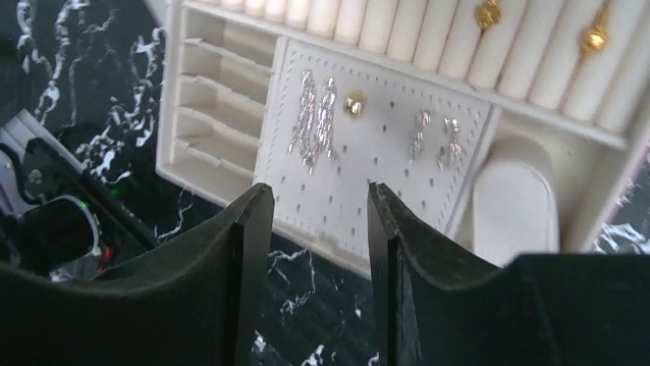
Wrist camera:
### Turn this photo upside down. Is the gripper then to the right or left of the gold stud seen at [487, 14]?
Right.

### Would cropping away the right half of the photo leave the white oval cushion seen at [515, 210] in it?
No.

### Suppose someone pokes the white oval cushion seen at [515, 210] so it slides left in the picture; does it go away from the centre or toward the centre of the frame?
Toward the centre.

### Measuring the gold stud seen at [487, 14]'s sideways offset from the gripper along the camera's right-to-left axis, is it negative or positive?
Negative.

